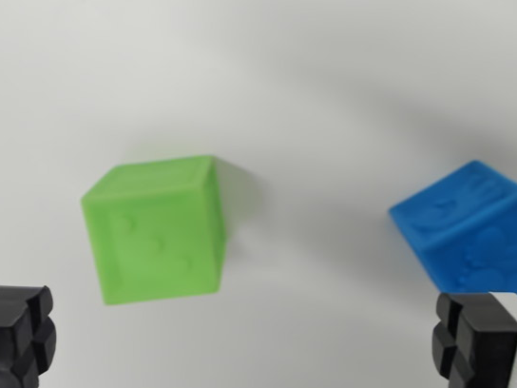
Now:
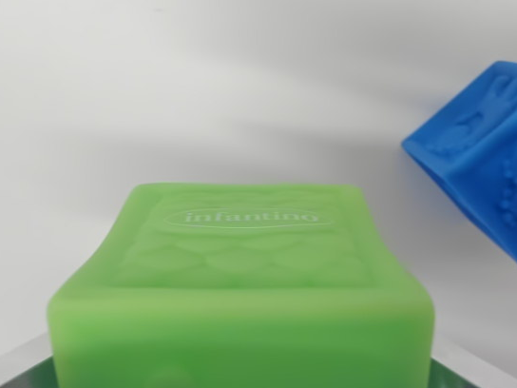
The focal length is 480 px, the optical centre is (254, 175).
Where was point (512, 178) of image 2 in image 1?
[471, 261]
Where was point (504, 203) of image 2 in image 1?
[461, 278]
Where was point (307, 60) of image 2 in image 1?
[324, 130]
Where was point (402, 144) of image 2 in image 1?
[388, 211]
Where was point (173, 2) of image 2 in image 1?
[225, 64]
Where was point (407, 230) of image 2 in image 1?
[379, 281]
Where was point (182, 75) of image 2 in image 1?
[220, 123]
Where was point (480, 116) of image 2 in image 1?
[455, 204]
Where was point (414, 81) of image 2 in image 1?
[407, 163]
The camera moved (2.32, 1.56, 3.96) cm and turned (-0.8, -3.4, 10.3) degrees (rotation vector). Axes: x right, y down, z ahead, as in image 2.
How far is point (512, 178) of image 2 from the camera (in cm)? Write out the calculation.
Match in image 1: (471, 261)
Lens distortion: small
Corrected for the turn = (471, 261) rotated by (0.8, 3.4, -10.3) degrees = (517, 213)
Disparity in y = 213 − 178 = 35 px
Pixels from centre = 213 − 175 = 38 px
Depth = (focal length × move down − pixels from centre × move ahead) ÷ disparity = (480 × 1.56 − 38 × 3.96) ÷ 35 = (748.8 − 150.48) ÷ 35 = 598.32 ÷ 35 = 17.1 cm
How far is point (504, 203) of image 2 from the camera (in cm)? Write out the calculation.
Match in image 1: (461, 278)
Lens distortion: small
Corrected for the turn = (461, 278) rotated by (0.8, 3.4, -10.3) degrees = (510, 232)
Disparity in y = 232 − 203 = 29 px
Pixels from centre = 232 − 175 = 57 px
Depth = (focal length × move down − pixels from centre × move ahead) ÷ disparity = (480 × 1.56 − 57 × 3.96) ÷ 29 = (748.8 − 225.72) ÷ 29 = 523.08 ÷ 29 = 18.0 cm
